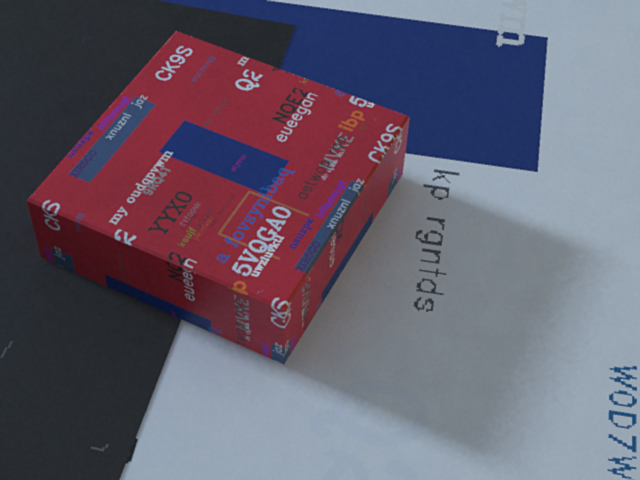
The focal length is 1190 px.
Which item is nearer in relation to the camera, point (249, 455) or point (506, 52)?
point (249, 455)

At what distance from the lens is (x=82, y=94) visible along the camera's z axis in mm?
401

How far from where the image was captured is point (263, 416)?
1.065 ft

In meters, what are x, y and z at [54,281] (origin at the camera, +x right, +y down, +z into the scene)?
(-0.078, 0.012, 0.351)

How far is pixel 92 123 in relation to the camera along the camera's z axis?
0.39 m

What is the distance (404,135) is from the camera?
0.36 m

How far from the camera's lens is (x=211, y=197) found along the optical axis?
1.105ft

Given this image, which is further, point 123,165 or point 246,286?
point 123,165

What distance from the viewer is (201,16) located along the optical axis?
0.43m

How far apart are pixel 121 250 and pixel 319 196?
58 mm

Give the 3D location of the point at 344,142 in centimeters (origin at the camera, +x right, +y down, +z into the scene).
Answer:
(0.7, -2.9, 35.2)

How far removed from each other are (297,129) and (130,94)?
0.05m

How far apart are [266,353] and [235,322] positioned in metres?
0.01

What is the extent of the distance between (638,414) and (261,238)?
0.376ft

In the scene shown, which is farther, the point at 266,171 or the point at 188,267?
the point at 266,171

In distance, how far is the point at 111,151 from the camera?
0.35 meters

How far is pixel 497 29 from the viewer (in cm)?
42.7
